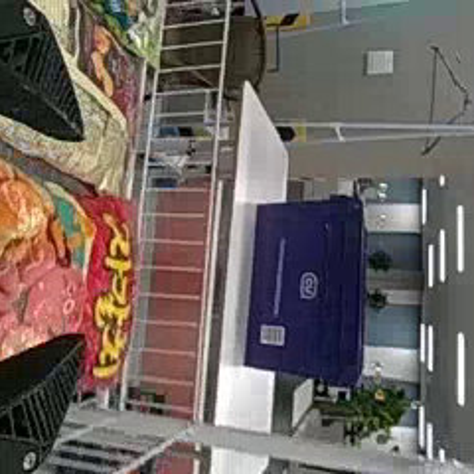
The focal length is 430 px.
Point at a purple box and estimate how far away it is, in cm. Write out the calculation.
Pixel: (305, 334)
Edges: (303, 373), (309, 201)
Span in pixels = sqrt((309 - 303)^2 + (373 - 201)^2) = 172 px
Real span: about 49.1 cm
Distance from the camera = focal length * real span / span in pixels = 430 * 49.1 / 172 = 122.8 cm
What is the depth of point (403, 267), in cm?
840.9
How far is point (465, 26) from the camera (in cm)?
206.3
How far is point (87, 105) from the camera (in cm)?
34.9
